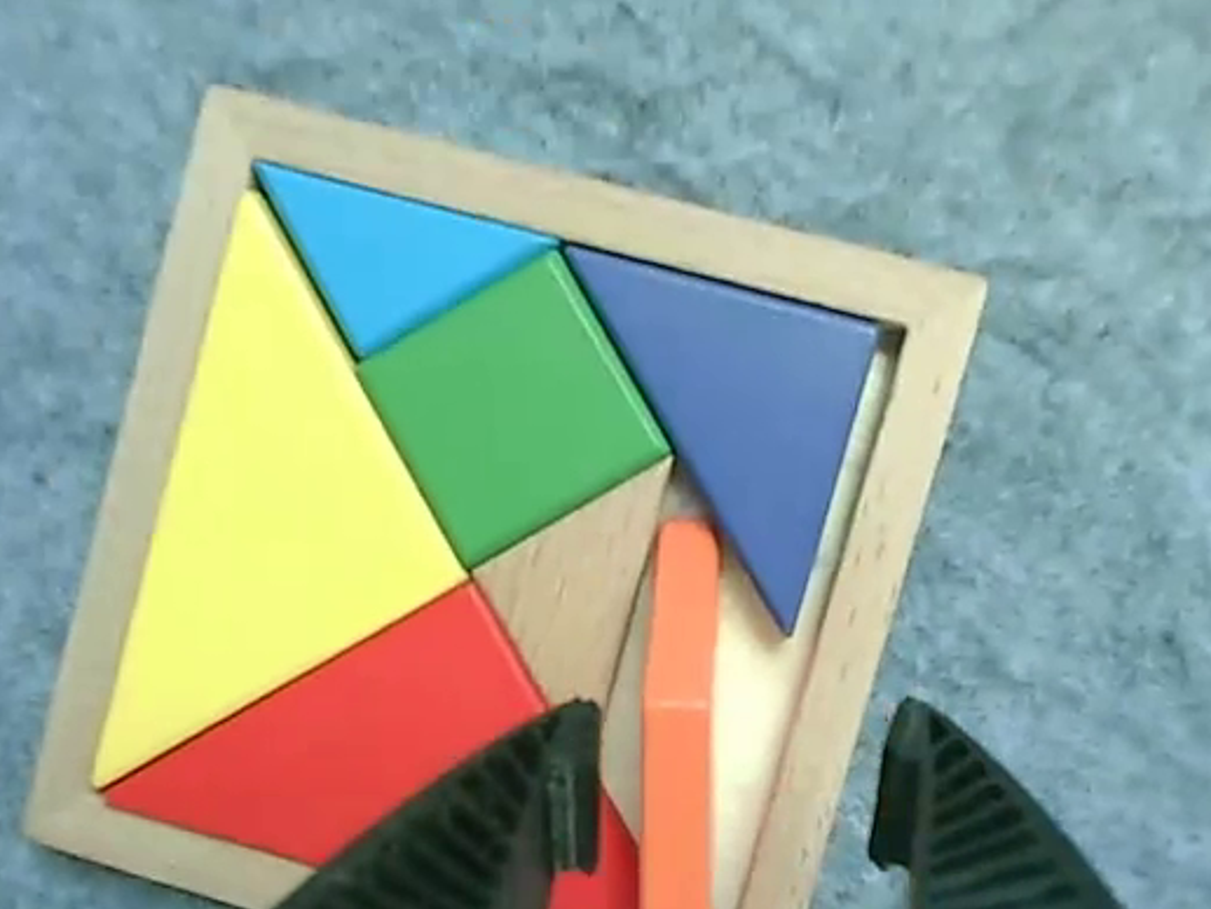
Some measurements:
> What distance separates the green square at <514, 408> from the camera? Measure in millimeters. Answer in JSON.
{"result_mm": 160}
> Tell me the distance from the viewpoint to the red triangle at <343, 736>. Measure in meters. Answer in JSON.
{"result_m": 0.163}
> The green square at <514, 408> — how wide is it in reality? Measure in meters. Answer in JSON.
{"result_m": 0.036}
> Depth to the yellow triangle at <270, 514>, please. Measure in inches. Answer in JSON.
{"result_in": 6.5}
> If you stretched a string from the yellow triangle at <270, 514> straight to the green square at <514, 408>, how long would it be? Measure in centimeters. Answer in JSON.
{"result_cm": 4.2}
